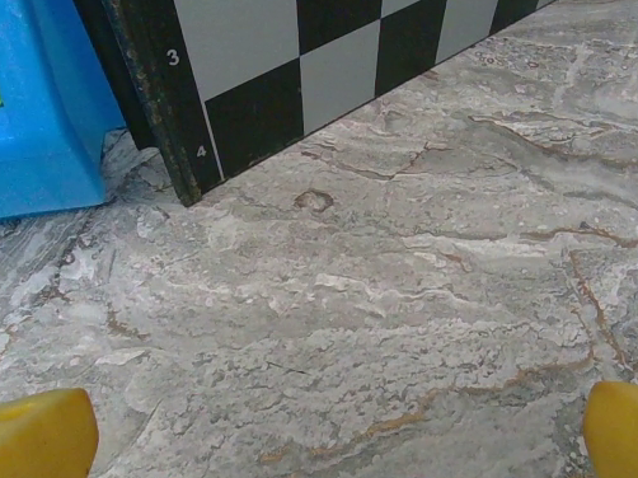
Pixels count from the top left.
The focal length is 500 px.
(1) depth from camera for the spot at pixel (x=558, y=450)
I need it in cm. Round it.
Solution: 14 centimetres.
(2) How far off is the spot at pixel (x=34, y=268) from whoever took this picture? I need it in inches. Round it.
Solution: 7 inches.
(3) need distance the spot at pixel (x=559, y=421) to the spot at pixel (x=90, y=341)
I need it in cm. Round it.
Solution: 15 centimetres.
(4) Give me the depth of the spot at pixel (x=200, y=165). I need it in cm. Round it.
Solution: 18 centimetres.
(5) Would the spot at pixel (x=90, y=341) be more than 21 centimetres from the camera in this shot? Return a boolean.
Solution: False
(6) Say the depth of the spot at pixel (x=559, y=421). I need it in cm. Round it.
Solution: 14 centimetres.
